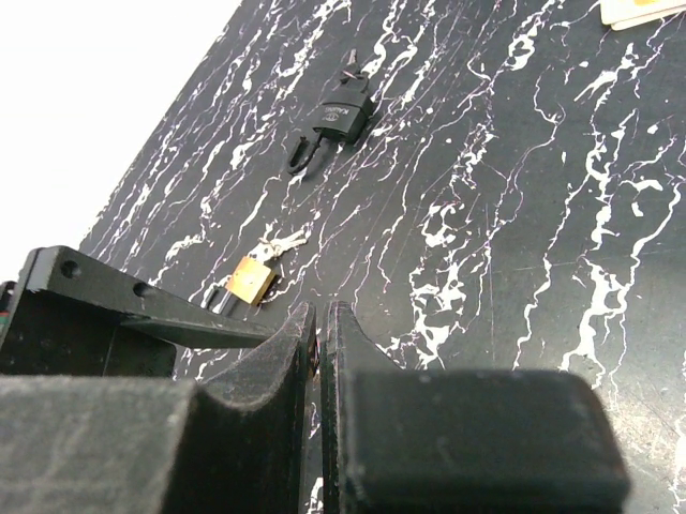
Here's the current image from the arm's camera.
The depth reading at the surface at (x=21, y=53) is 0.58 meters.
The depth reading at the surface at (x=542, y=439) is 0.03 meters.
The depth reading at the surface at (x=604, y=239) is 0.29 meters.
